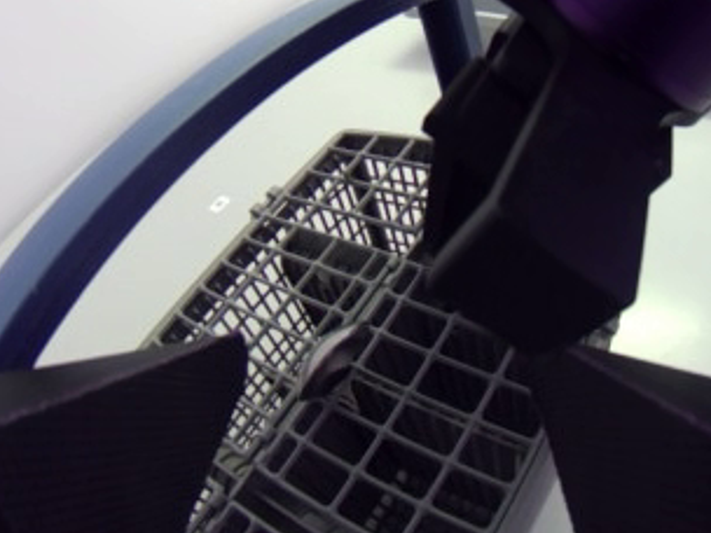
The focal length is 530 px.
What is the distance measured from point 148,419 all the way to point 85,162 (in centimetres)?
62.4

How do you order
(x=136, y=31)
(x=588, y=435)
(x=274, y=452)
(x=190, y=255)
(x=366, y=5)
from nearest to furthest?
(x=588, y=435) → (x=366, y=5) → (x=274, y=452) → (x=190, y=255) → (x=136, y=31)

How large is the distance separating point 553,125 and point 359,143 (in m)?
0.19

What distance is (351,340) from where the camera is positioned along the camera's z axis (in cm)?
16.6

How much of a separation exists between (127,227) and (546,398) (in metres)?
0.08

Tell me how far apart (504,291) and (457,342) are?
0.11 meters

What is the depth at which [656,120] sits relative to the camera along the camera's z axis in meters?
0.08

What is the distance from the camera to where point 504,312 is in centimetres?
6.5

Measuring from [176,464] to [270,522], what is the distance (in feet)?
0.23

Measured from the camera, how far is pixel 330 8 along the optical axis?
0.12m

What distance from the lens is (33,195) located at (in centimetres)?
55.6

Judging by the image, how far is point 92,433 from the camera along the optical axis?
0.201 feet

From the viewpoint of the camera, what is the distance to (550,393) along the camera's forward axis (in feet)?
0.31

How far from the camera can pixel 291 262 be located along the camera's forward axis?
20.8cm

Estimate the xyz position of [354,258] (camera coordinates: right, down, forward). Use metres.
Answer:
(0.000, -0.003, 0.200)

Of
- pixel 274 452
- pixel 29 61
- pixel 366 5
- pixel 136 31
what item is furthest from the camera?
pixel 136 31

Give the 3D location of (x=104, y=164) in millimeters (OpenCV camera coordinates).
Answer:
(-47, -18, 90)

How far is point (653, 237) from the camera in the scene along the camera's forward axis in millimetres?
306

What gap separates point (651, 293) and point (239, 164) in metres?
0.36

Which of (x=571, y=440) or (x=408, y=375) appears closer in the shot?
(x=571, y=440)

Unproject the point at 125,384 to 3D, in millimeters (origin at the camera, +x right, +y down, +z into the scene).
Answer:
(-33, 17, 69)

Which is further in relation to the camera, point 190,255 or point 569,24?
point 190,255

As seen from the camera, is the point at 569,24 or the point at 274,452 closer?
the point at 569,24
